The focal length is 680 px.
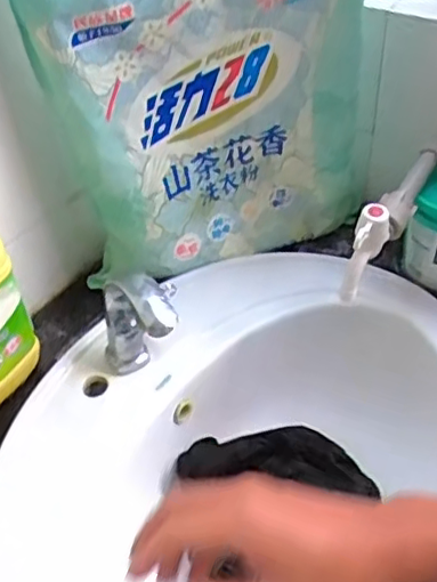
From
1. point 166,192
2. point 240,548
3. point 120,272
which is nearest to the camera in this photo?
point 240,548

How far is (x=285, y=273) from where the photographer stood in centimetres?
82.8

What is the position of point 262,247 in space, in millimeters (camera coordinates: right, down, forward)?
(56, -56, 873)

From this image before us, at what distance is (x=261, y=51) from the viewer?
706mm

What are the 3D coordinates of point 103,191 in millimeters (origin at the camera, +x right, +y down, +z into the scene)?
(-123, -107, 719)

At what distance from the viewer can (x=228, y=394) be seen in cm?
79.7

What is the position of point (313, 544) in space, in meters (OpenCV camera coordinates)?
(0.049, 0.133, 0.367)

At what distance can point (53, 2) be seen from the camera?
0.578 meters

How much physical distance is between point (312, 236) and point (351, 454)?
27.6 cm

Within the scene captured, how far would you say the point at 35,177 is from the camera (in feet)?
2.397

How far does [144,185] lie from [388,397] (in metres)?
0.356

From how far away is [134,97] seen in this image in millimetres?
669

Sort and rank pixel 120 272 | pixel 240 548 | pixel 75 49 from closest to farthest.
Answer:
pixel 240 548, pixel 75 49, pixel 120 272

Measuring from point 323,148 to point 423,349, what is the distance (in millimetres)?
254

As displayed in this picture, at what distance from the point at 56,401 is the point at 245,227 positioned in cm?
30.6

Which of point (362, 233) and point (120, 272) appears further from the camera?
point (120, 272)

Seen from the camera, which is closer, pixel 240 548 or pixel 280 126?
pixel 240 548

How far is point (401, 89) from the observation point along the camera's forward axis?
820mm

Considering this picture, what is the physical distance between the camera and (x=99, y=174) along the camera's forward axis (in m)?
0.701

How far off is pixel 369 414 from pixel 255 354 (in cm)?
14.2

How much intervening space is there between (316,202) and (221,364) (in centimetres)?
23.4

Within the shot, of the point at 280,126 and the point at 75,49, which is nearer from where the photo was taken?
the point at 75,49

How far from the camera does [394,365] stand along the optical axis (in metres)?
0.773
